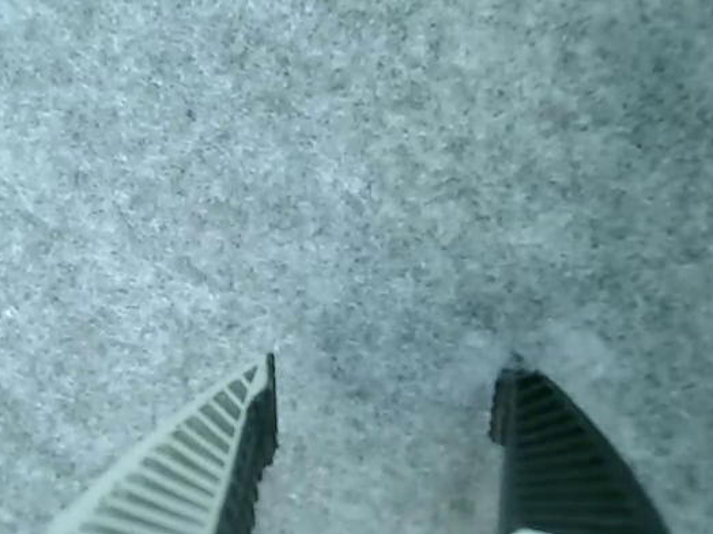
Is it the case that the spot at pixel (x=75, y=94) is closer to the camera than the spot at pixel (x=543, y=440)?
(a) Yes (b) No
(b)
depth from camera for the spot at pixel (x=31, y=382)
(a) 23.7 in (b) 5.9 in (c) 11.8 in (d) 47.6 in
(b)
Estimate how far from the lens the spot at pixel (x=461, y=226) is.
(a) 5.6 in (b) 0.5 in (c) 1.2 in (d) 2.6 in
(a)
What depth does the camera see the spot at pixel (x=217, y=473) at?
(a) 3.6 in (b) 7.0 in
(a)
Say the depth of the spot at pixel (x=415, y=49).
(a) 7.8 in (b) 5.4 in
(b)
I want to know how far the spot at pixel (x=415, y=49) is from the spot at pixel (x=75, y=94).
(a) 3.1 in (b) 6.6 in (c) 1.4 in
(a)
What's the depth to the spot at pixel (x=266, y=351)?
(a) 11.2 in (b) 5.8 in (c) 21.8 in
(b)
